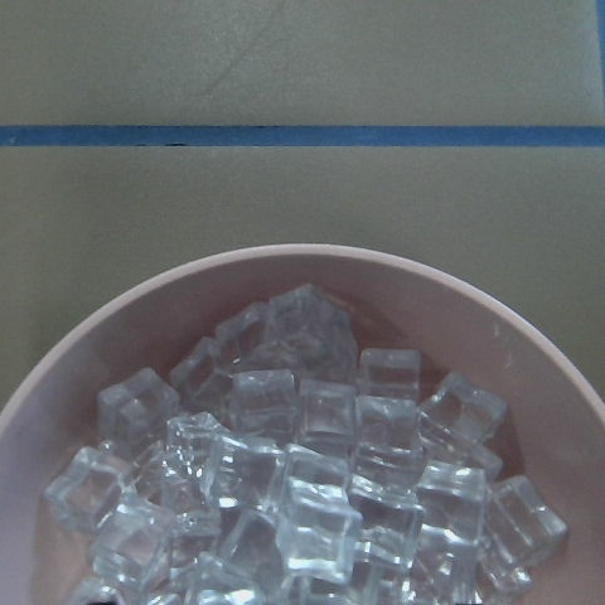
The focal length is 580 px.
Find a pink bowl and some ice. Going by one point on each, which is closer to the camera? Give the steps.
Pink bowl: pixel (10, 557), depth ≈ 18.8 cm
Ice: pixel (83, 494), depth ≈ 20.8 cm
Depths: 18.8 < 20.8
Closer to the camera: pink bowl
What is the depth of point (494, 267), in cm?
27.4
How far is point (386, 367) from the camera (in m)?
0.217
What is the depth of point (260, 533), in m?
0.197
